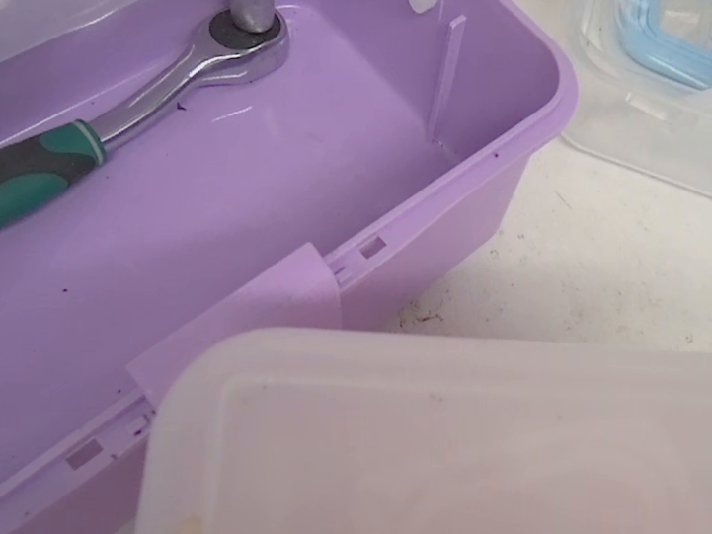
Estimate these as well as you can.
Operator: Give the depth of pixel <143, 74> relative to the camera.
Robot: I'd say 11.1 in.
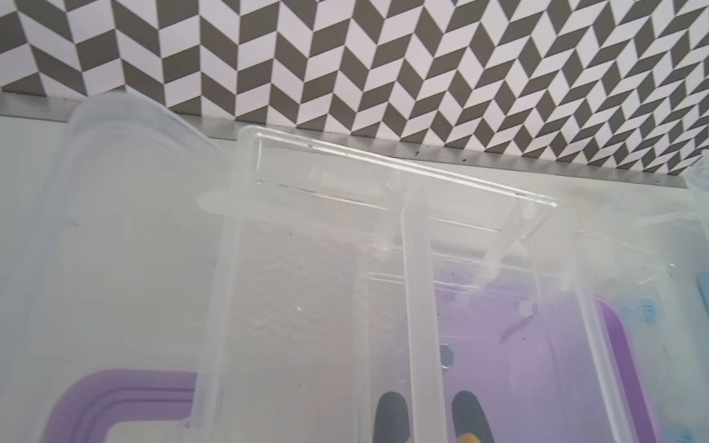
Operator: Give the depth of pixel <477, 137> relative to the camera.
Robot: I'd say 18.1 in.
